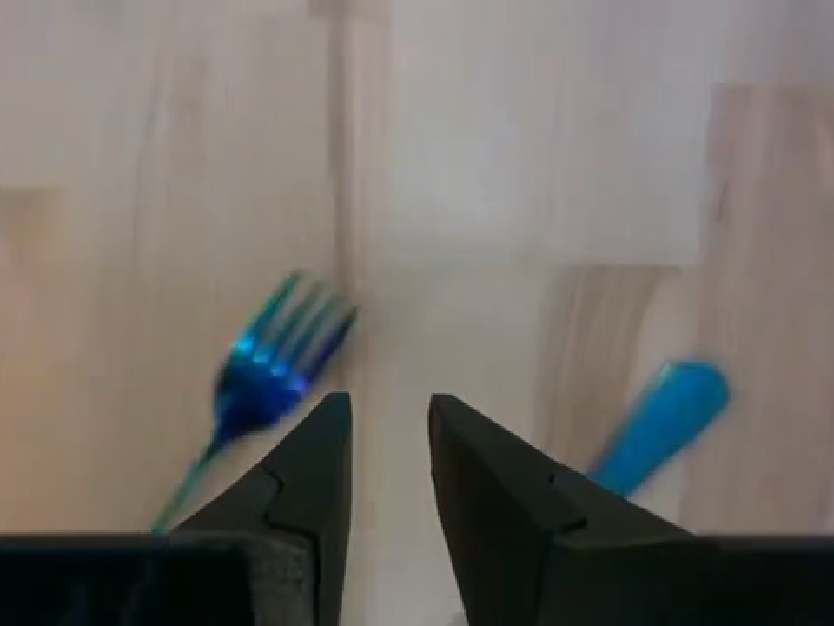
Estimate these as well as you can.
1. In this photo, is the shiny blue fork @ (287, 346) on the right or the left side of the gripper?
left
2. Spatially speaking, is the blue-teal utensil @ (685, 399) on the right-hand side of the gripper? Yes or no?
yes
